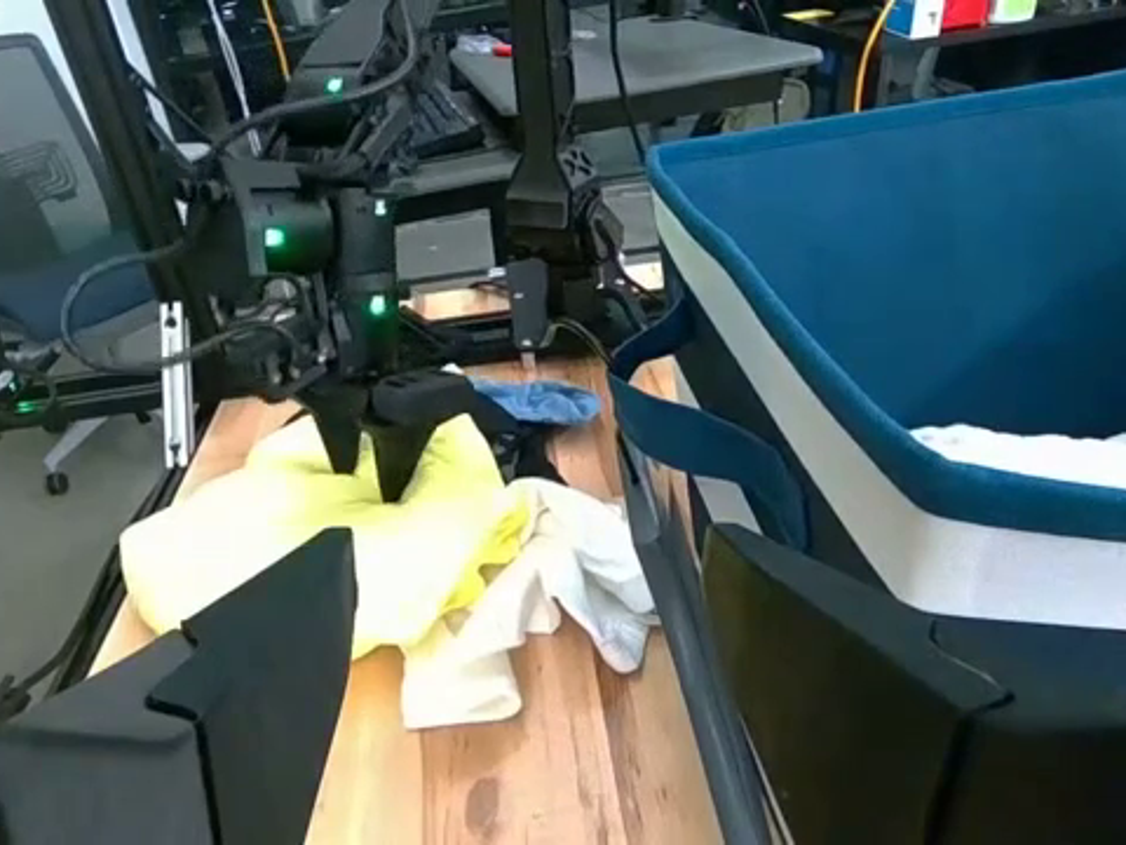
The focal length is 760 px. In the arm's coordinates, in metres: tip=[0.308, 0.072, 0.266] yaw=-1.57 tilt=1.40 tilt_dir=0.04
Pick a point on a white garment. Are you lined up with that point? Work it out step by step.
White garment: at (578, 571)
Going straight down, the gripper lands: below the picture
Error right in the picture ≈ 0.009 m
Error up in the picture ≈ 0.253 m
Picture right, in the arm's axes = (cos(yaw), sin(yaw)) = (cos(-1.57), sin(-1.57)) = (0.001, -1.000)
Picture up, in the arm's axes = (-sin(yaw), cos(yaw)) = (1.000, 0.001)
Move = error right × picture right + error up × picture up = 0.009 × (0.001, -1.000) + 0.253 × (1.000, 0.001) = (0.253, -0.009) m
Goal = tip + move = (0.308, 0.072) + (0.253, -0.009) = (0.561, 0.063) m
Length of the move = √(0.253² + (-0.009)²) = 0.253 m
Lined up (within 0.02 m)? 0.253 ≥ 0.02, so no
